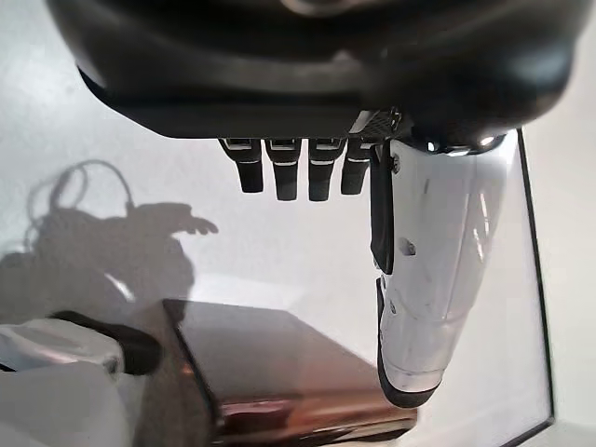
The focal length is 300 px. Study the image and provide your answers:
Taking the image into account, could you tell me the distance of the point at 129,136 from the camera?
483mm

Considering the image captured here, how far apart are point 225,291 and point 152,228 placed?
16.2 cm

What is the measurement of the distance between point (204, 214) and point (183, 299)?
0.15m

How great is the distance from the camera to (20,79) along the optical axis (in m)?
0.43

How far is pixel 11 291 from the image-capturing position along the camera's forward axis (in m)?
0.40

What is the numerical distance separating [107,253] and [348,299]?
0.46 m

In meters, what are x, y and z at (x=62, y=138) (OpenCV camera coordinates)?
(-0.358, -0.118, 0.444)

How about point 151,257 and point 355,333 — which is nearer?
point 151,257

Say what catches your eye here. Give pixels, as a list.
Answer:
- white thumb cover (433, 270)
- brown support (279, 372)

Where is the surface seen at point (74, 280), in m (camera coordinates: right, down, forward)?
(-0.336, 0.090, 0.438)

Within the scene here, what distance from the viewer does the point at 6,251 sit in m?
0.41

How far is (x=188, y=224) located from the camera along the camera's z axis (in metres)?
0.52

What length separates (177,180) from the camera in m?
0.51

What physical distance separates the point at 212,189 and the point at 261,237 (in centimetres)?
12.4

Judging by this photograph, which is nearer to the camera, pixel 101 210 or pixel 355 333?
pixel 101 210

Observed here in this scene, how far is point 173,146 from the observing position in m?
0.51

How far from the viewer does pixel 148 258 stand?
1.590 feet
